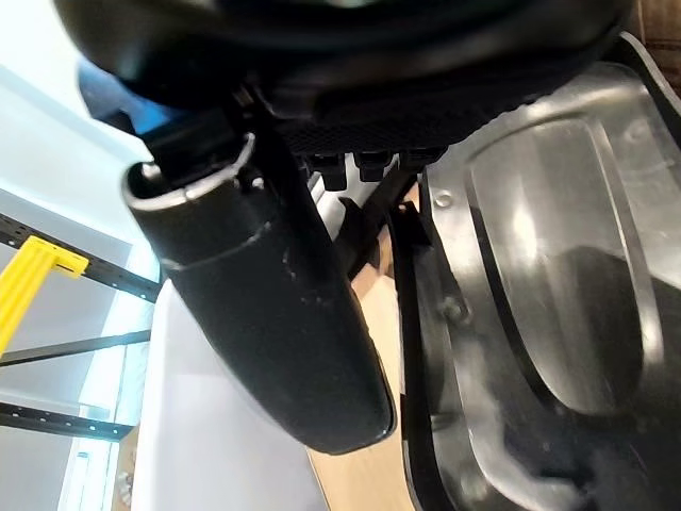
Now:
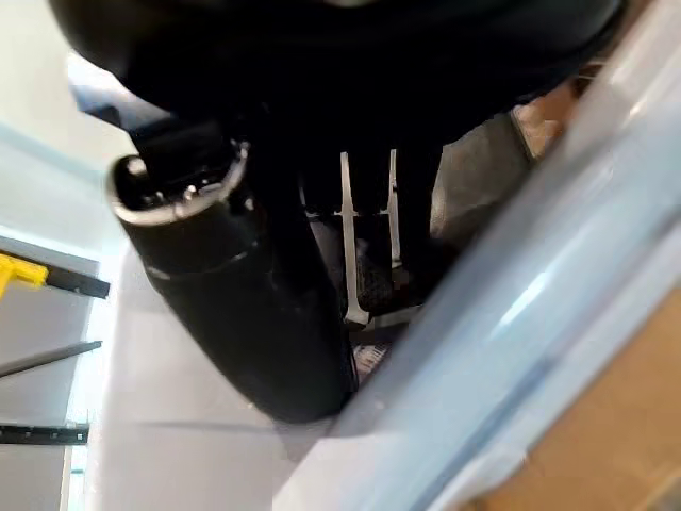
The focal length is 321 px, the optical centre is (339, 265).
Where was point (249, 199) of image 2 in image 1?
on the gripper
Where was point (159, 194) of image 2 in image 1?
on the gripper
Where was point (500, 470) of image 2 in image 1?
out of view
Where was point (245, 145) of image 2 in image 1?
on the gripper
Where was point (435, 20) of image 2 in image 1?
on the gripper
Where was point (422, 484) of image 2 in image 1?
out of view
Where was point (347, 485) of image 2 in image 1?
out of view
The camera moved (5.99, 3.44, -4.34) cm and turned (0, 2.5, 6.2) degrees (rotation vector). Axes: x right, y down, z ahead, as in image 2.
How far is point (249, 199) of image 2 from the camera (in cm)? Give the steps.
In image 1: it moves with the camera, so can't triangulate
Depth by eye ≈ 5.8 cm
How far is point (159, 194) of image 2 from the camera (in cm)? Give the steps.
In image 1: it moves with the camera, so can't triangulate
Depth by eye ≈ 5.0 cm
